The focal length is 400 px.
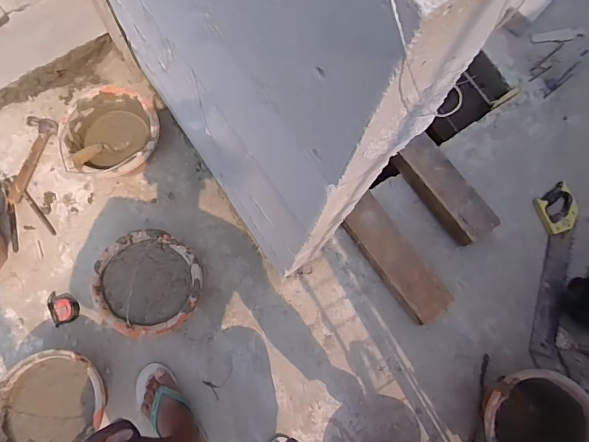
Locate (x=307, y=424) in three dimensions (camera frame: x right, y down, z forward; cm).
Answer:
(3.4, 54.6, 106.7)

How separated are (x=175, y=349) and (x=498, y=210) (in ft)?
3.382

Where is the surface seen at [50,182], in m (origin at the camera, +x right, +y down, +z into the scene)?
(-0.730, -0.114, 1.173)

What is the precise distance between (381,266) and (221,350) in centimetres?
50.2

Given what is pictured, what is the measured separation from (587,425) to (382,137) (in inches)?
42.88

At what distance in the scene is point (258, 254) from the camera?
1.152 m

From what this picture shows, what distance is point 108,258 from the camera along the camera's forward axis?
0.983 metres

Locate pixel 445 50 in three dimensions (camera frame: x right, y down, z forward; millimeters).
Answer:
(72, -81, 194)

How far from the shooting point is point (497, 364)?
1151 millimetres

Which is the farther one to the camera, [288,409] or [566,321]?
[566,321]

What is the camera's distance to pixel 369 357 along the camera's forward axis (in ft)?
3.671

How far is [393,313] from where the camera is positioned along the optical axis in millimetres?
1150

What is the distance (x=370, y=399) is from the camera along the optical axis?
109.4 centimetres

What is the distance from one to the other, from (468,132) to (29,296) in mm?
1428

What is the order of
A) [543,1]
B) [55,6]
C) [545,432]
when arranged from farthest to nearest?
1. [543,1]
2. [55,6]
3. [545,432]

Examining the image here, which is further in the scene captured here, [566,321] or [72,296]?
[566,321]

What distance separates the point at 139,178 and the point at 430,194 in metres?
0.854

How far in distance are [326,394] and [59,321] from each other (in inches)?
29.48

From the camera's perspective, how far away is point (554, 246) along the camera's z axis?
124.2cm

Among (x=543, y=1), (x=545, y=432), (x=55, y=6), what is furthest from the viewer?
(x=543, y=1)

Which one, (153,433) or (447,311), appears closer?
(153,433)

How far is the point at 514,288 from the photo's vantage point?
47.26 inches

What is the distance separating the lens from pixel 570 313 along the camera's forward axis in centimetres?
120.8
